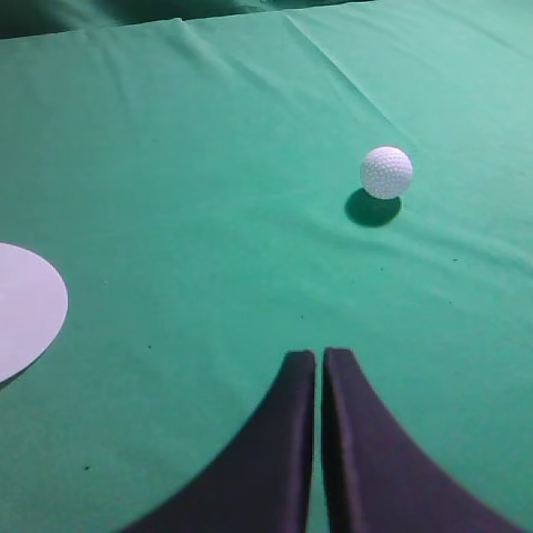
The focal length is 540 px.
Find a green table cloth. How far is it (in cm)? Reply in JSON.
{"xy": [174, 160], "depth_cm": 45.3}
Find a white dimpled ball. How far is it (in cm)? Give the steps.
Location: (386, 169)
Endpoints: (386, 147), (386, 199)
Span in pixels = 199 - 147 = 52 px
Real span ≈ 3.9 cm
Depth = focal length * real span / span in pixels = 540 * 3.9 / 52 = 40.5 cm
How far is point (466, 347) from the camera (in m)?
0.329
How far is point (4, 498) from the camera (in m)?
0.252
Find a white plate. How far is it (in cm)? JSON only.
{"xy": [12, 297], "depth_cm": 33.2}
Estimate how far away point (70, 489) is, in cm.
25.7
